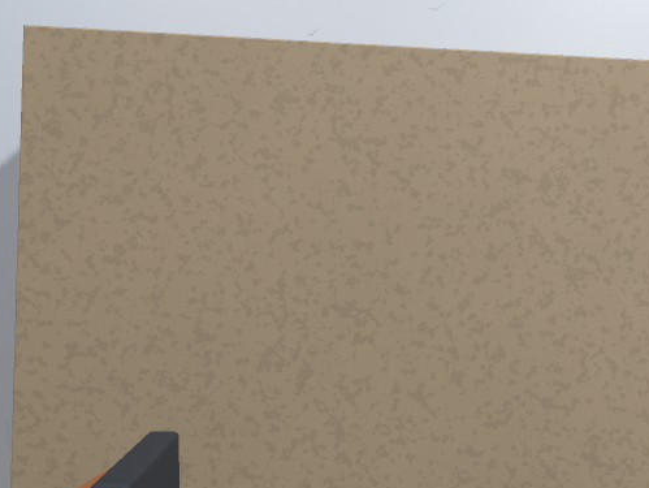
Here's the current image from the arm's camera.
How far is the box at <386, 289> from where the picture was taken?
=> 145 millimeters.
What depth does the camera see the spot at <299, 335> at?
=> 147 millimeters.
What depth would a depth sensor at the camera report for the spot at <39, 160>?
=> 151 millimeters.
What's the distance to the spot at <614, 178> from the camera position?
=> 139 millimeters.
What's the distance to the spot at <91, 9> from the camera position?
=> 199 millimeters.
